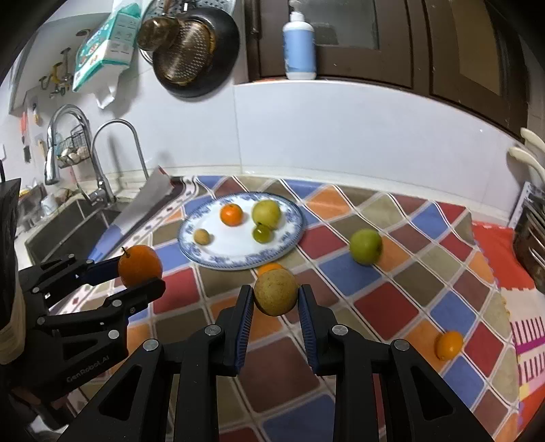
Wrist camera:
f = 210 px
farther from camera: the brownish-yellow fruit at 275,291 or the blue-rimmed plate at 204,258?
1) the brownish-yellow fruit 2) the blue-rimmed plate
2)

the camera and the spot at 270,101 more than 15 centimeters apart?
1) No 2) Yes
2)

How far is the spot at 128,98 from me, looking through this camera?
1) 40 centimeters 2) 72 centimeters
1)

Let me know the depth of the spot at 428,147.
1) 65 centimeters 2) 30 centimeters 3) 14 centimeters
2)

For this image, determine the depth of the spot at 176,220.
1) 19 centimeters 2) 40 centimeters
2)

delta depth the spot at 127,192 vs the spot at 246,163?
1) 73 centimeters 2) 41 centimeters 3) 12 centimeters 4) 22 centimeters
3)

What's the depth to the spot at 289,306?
1) 5 centimeters 2) 7 centimeters 3) 11 centimeters
3)

How far is the brownish-yellow fruit at 275,291 from the blue-rimmed plate at 204,258?
1) 21 centimeters 2) 33 centimeters
1)

